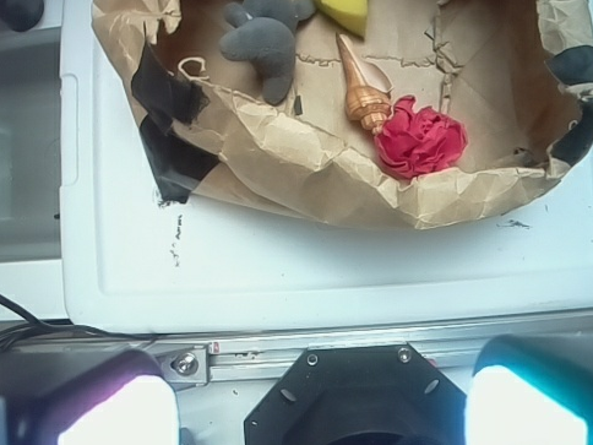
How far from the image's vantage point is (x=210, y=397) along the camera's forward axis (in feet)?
0.898

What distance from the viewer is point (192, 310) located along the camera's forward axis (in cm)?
27.9

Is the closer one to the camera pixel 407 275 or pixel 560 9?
pixel 560 9

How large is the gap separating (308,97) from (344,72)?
1.24 inches

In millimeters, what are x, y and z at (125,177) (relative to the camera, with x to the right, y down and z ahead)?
(-122, -32, 289)

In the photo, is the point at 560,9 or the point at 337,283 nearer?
the point at 560,9

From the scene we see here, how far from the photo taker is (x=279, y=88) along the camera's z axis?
0.270 meters

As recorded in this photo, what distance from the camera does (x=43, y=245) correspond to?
0.975 feet

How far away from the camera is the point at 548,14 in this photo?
7.15 inches

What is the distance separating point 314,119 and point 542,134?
0.151 meters

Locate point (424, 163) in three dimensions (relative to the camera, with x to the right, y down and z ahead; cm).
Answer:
(8.3, -3.8, 26.0)

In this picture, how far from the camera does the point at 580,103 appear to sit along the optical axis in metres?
0.182

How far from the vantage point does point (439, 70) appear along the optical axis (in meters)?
0.282

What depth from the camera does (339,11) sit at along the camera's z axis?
0.871ft

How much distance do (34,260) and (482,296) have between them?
323 millimetres

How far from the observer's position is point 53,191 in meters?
0.302

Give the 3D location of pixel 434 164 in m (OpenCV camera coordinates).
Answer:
(0.090, -0.038, 0.261)

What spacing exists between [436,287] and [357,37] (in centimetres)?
18.5

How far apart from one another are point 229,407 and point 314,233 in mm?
133

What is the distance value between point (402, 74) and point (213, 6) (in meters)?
0.145
